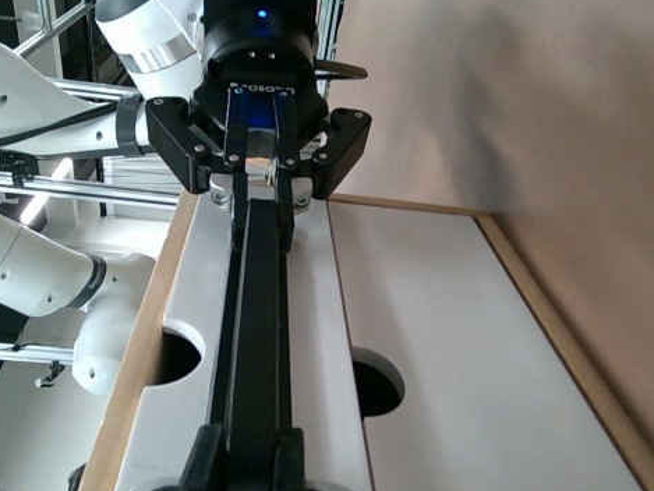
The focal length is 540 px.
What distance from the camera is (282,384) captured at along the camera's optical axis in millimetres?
177

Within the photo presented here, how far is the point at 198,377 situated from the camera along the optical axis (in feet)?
0.644

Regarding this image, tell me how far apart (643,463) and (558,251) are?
111mm

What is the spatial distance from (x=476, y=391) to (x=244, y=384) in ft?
0.377

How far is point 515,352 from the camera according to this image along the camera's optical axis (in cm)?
25.5

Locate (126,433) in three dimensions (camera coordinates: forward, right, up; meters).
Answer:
(0.175, -0.068, -0.063)

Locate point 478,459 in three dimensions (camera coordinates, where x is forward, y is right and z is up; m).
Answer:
(0.202, 0.056, -0.080)

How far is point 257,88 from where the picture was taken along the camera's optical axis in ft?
0.980

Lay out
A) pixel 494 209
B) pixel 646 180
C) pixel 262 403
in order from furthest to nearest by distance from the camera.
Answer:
pixel 494 209
pixel 646 180
pixel 262 403

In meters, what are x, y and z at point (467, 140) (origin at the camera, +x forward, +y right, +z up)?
(0.424, 0.107, 0.080)

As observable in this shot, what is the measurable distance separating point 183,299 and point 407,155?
1.288 feet

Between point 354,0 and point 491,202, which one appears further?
point 354,0

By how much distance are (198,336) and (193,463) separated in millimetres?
87

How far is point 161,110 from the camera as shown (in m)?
0.296

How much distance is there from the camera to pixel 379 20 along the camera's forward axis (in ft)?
2.532

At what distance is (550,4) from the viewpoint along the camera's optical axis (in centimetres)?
32.3

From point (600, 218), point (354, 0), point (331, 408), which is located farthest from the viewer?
point (354, 0)

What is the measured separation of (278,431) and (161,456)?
43 millimetres

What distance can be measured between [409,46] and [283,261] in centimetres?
44.7

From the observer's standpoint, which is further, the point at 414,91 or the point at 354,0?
the point at 354,0

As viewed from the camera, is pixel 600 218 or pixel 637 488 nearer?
pixel 637 488

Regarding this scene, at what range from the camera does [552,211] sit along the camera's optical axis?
0.293m

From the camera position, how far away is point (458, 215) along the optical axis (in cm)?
35.4
